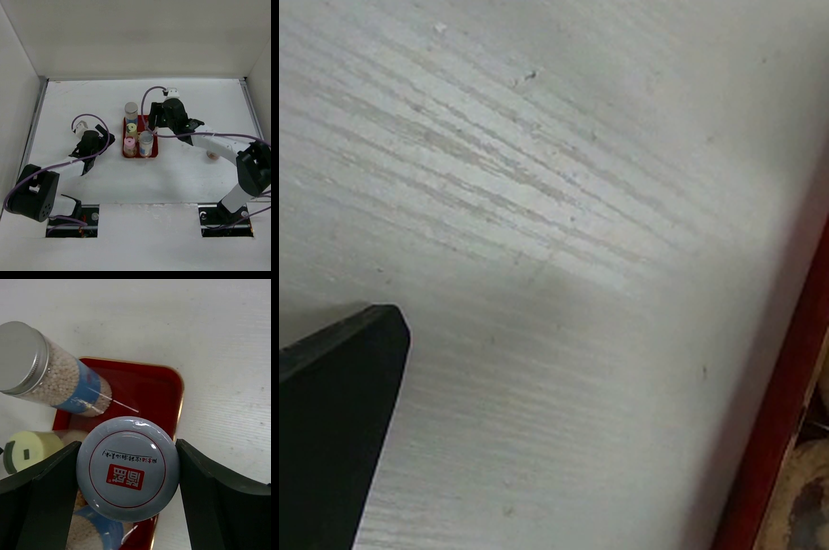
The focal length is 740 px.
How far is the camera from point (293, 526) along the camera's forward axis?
4.53 inches

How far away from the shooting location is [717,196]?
19.8 centimetres

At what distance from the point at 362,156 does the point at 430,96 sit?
0.02 meters

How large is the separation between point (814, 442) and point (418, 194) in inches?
5.36

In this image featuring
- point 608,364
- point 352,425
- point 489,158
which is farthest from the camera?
point 608,364

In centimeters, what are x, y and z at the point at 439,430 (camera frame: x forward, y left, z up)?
(16.8, 2.4, -3.4)

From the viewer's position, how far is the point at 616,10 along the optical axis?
175mm

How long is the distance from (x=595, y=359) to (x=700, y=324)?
34 millimetres

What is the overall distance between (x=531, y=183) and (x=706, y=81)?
58 mm

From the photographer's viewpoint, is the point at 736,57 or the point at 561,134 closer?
the point at 561,134

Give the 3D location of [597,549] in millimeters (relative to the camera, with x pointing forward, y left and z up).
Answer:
(194, -12, -70)

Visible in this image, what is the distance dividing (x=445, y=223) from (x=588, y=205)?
0.04 metres

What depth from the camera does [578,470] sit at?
0.19 metres

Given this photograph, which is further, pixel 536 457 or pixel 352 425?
pixel 536 457

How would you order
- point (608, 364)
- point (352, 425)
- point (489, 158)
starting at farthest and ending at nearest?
point (608, 364)
point (489, 158)
point (352, 425)

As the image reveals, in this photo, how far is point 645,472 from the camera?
0.650 feet

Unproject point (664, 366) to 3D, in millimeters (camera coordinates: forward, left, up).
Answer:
(196, -30, -24)

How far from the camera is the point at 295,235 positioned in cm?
14.8

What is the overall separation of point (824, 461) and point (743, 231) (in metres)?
0.07

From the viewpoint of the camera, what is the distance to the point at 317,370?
0.12 meters

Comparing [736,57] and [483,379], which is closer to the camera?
[483,379]

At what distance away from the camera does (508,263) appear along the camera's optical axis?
0.17 m

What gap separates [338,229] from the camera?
152 mm
